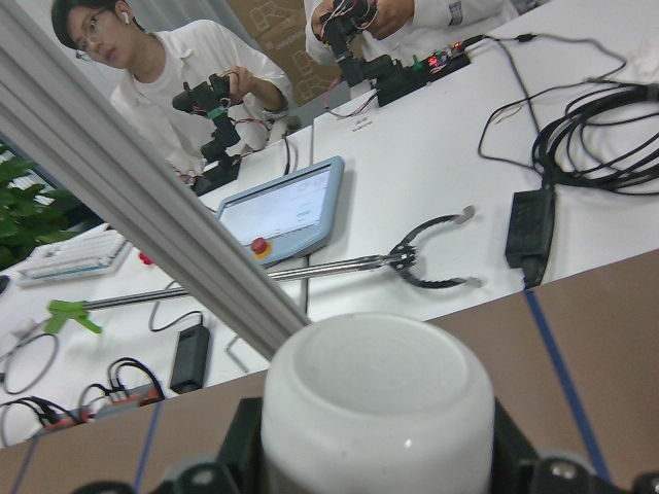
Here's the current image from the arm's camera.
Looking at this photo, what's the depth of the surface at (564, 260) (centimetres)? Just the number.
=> 57.1
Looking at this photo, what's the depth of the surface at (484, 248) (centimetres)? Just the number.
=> 63.7
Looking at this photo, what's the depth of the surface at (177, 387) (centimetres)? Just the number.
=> 71.2
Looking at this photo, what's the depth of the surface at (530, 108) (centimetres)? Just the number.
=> 76.9
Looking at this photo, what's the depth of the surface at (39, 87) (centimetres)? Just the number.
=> 28.7
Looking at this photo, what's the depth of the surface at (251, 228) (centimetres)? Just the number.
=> 87.4
